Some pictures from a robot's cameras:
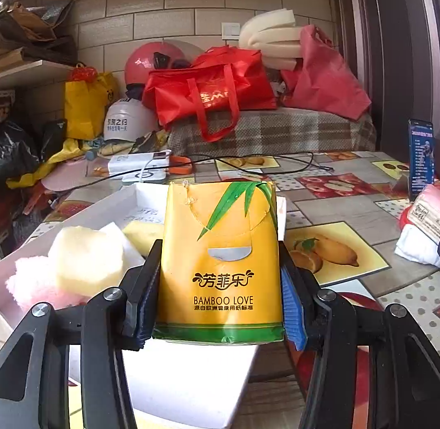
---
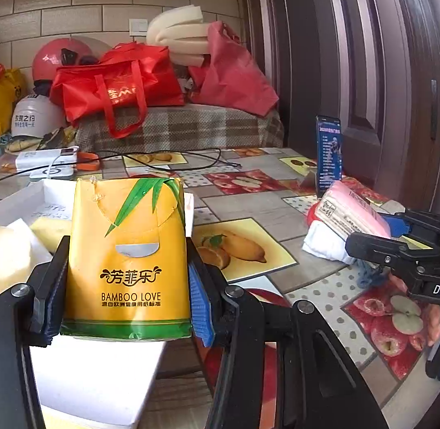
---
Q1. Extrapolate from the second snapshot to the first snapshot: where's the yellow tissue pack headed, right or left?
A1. right

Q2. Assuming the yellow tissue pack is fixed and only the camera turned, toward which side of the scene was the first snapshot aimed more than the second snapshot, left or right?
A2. left

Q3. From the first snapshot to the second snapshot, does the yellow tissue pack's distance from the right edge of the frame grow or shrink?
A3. grow

